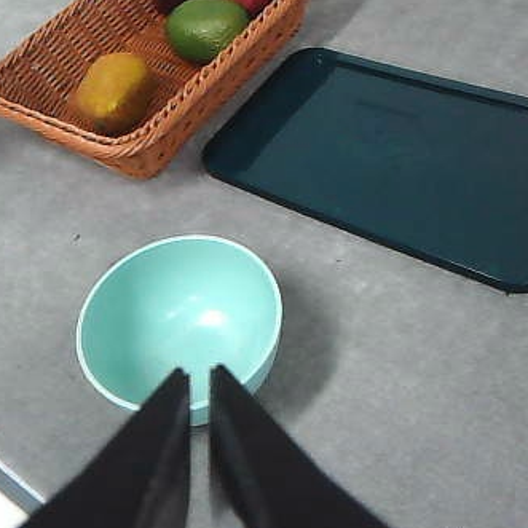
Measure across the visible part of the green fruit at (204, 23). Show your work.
Physical span ≈ 6.3 cm
Edge pixels: (175, 53), (228, 0)
Span in the image = √((228 - 175)² + (53 - 0)²) = 75 px
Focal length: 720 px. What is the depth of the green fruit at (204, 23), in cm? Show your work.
Depth = focal length × physical span / span in the image = 720 × 6.3 / 75 = 60.5 cm
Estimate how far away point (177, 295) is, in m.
0.456
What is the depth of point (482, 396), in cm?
39.6
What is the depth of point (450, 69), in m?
0.575
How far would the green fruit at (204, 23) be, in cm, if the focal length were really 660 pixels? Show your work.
Depth = focal length × physical span / span in the image = 660 × 6.3 / 75 = 55.4 cm
